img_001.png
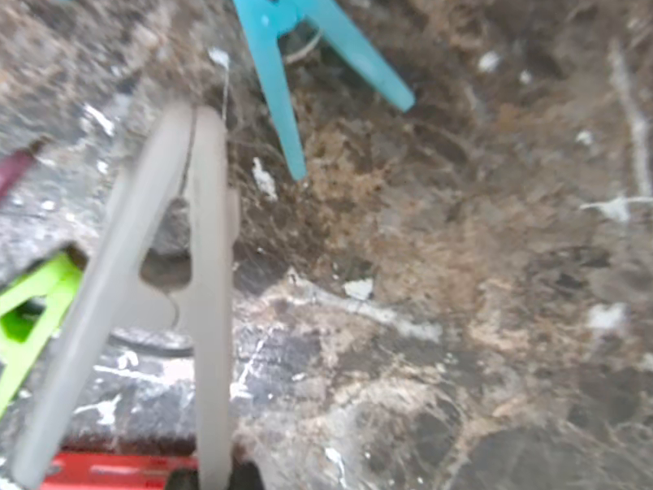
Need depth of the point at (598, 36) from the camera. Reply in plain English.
About 13.3 centimetres.
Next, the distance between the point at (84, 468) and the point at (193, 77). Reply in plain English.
That's roughly 10.0 centimetres.
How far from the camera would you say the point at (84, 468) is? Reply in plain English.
The point at (84, 468) sits about 14.2 centimetres away.
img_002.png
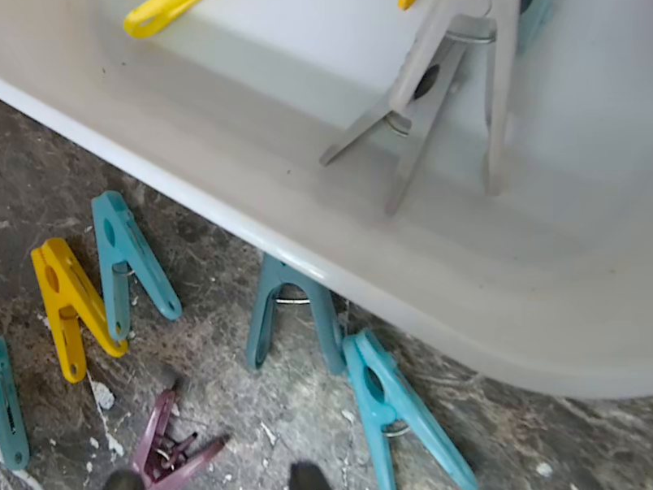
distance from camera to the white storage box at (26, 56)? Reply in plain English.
The camera is 17.3 centimetres from the white storage box at (26, 56).
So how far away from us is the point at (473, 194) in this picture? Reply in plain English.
Roughly 19.2 centimetres from the viewpoint.
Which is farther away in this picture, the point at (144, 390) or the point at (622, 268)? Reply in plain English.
The farther one is the point at (144, 390).
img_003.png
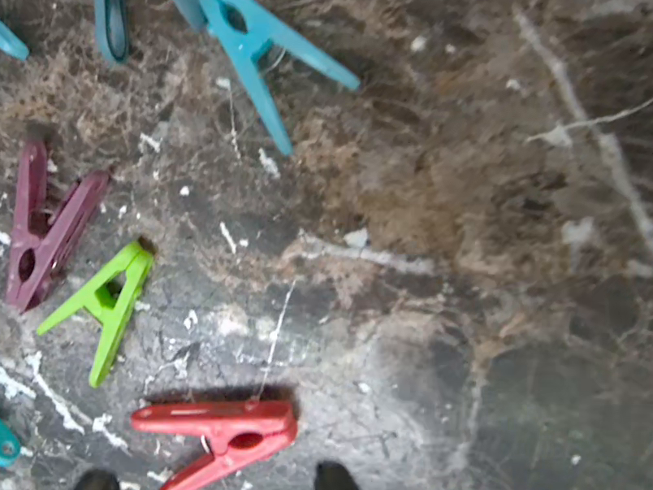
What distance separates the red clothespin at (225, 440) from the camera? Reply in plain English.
Maybe 18.1 centimetres.
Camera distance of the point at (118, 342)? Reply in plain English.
19.0 centimetres, roughly.
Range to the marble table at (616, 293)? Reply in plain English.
Maybe 17.9 centimetres.
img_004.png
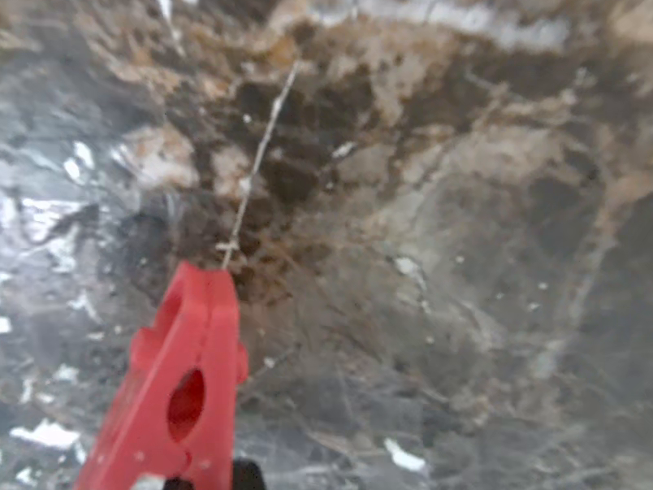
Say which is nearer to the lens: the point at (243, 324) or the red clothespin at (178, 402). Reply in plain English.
It looks like the red clothespin at (178, 402) is nearer.
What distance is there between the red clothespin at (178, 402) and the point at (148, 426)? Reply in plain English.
About 0.6 centimetres.
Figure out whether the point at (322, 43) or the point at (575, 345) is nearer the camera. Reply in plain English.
The point at (322, 43), it seems.
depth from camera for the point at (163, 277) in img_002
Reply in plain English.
Close to 21.5 centimetres.
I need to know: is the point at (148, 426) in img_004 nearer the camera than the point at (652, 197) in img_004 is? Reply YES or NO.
YES
